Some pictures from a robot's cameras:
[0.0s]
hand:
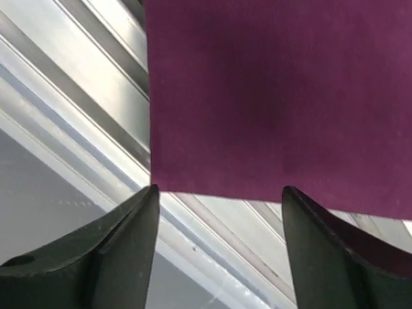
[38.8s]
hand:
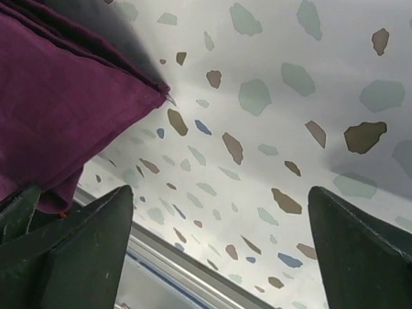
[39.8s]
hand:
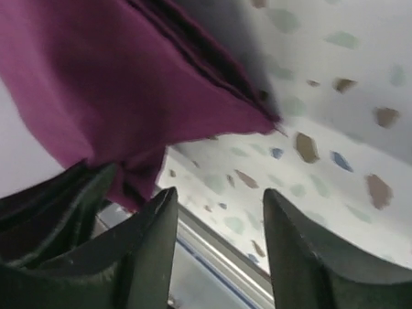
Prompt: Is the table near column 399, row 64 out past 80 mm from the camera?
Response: yes

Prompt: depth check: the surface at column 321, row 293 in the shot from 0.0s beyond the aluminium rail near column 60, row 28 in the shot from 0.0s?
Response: no

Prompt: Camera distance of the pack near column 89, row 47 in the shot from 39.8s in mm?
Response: 176 mm

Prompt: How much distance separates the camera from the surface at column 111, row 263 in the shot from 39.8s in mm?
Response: 73 mm

